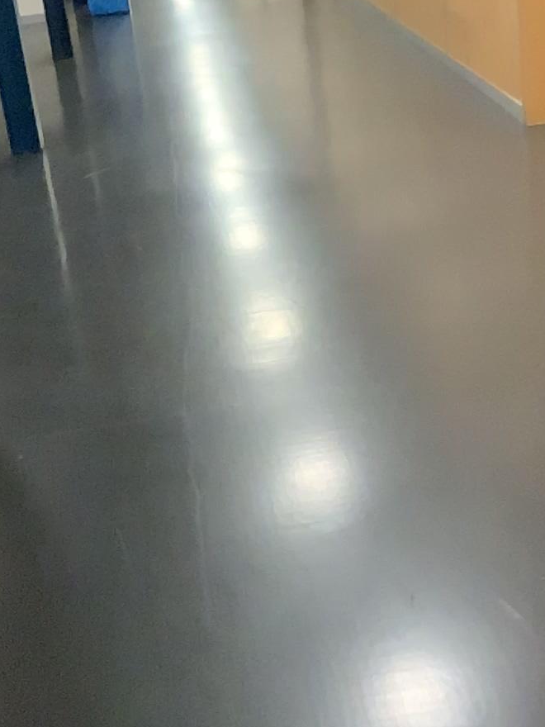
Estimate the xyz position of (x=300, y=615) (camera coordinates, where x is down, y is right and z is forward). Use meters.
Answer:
(0.47, 0.05, 2.48)

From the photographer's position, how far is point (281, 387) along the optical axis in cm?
347

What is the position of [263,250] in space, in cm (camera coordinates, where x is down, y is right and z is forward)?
(-39, -3, 454)

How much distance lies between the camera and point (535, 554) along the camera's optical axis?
8.52 ft

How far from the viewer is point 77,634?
8.23ft

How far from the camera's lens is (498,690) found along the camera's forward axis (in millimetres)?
2211

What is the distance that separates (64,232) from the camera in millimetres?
4920

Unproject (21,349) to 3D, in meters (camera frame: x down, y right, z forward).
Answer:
(-0.04, -0.75, 3.93)

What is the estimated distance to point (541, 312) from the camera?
378 centimetres

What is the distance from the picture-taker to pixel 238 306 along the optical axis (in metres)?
4.07

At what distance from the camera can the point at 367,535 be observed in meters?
2.73

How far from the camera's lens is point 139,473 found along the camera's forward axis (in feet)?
10.2
